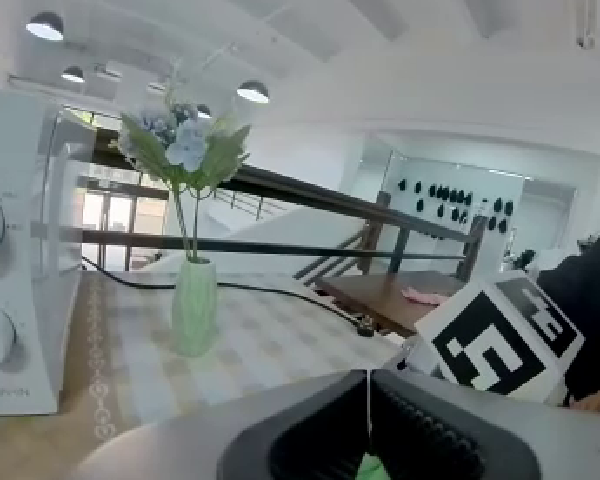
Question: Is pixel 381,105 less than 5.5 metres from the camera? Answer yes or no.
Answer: yes

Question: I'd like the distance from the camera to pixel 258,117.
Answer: Around 5.42 metres.

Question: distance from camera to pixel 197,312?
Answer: 0.32 metres from the camera.

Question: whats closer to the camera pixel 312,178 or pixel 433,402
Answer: Pixel 433,402 sits closer.

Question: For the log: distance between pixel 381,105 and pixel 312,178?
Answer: Around 1.72 metres, point to point.

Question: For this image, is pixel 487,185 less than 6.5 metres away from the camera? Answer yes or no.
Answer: yes

